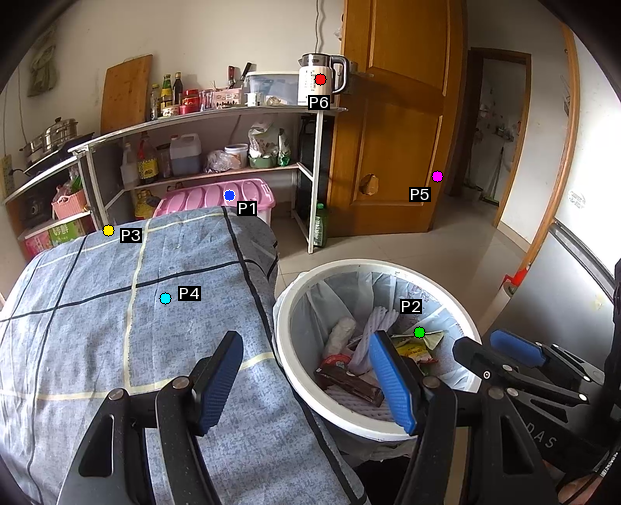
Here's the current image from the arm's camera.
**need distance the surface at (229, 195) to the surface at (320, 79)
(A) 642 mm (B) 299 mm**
(A) 642 mm

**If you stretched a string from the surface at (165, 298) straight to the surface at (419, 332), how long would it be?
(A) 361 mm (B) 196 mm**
(A) 361 mm

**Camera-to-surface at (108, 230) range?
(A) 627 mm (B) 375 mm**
(B) 375 mm

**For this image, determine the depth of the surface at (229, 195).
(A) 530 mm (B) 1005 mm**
(B) 1005 mm

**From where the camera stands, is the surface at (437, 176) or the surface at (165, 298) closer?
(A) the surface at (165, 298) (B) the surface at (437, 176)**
(A) the surface at (165, 298)

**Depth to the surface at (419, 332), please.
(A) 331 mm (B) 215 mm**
(A) 331 mm

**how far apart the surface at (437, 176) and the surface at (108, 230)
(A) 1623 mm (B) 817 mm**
(A) 1623 mm

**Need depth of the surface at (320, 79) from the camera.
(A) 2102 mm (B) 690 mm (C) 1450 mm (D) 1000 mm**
(B) 690 mm

